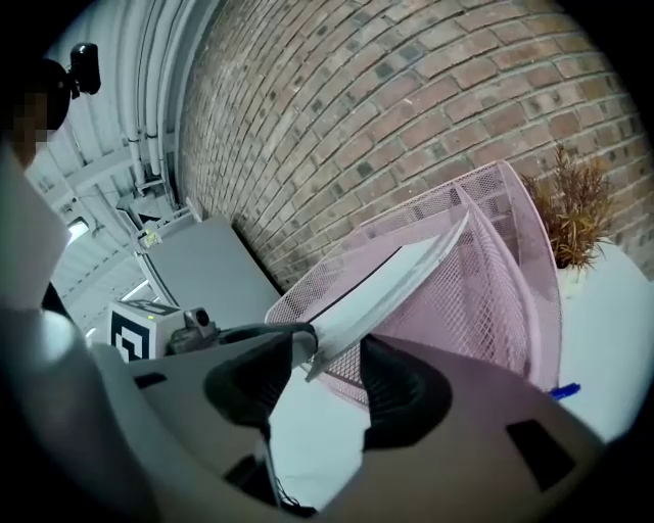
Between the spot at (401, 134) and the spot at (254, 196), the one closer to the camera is the spot at (401, 134).
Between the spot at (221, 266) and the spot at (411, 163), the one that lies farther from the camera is the spot at (221, 266).
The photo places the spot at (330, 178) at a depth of 44 centimeters.
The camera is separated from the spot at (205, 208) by 109 centimeters.
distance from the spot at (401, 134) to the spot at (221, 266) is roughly 93 centimeters
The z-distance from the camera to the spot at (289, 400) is 34 centimeters.
